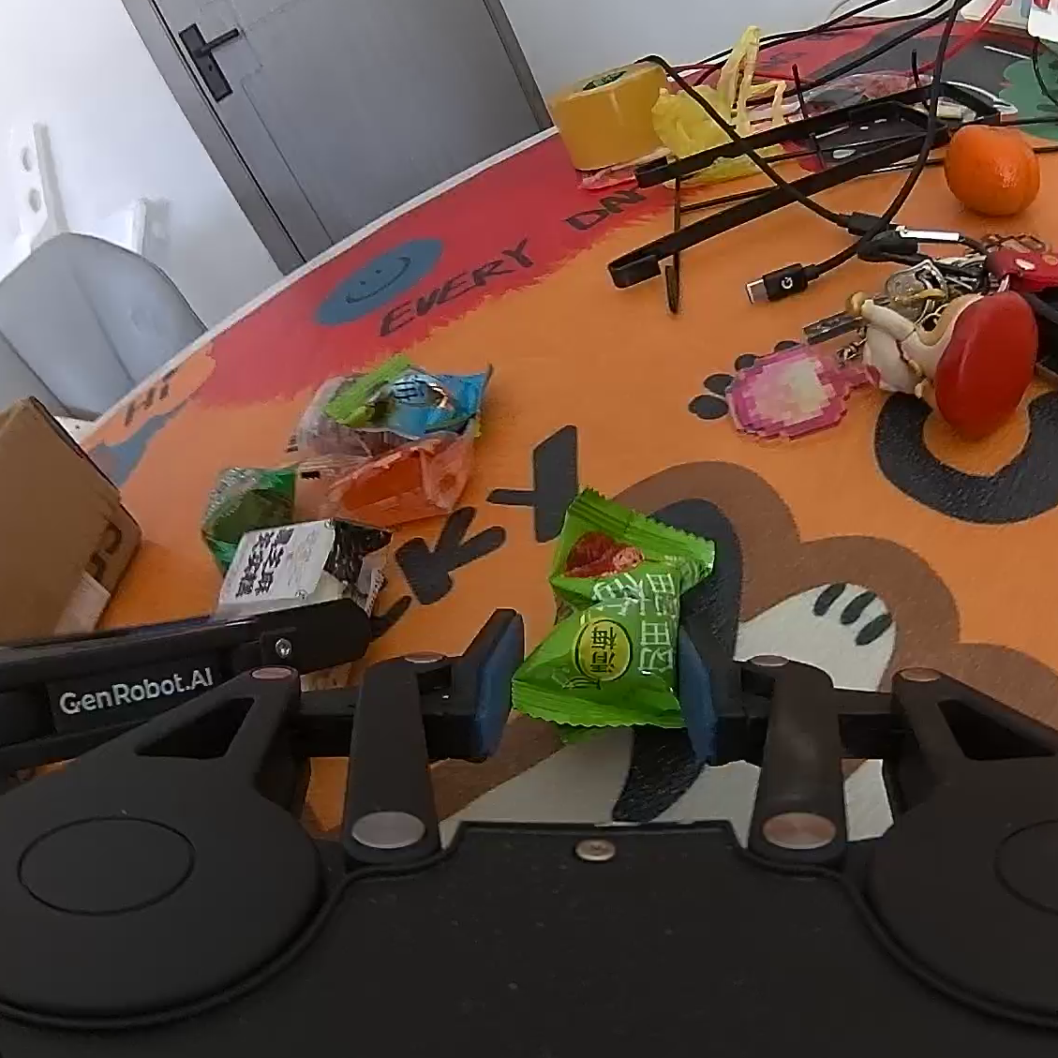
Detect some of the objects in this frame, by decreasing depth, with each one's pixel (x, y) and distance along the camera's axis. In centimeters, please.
yellow tape roll: [603, 120], 39.7 cm
yellow plastic bag: [684, 127], 35.1 cm
orange fruit: [992, 171], 23.6 cm
orange candy wrapper: [411, 482], 23.3 cm
pink pixel keychain: [795, 392], 22.0 cm

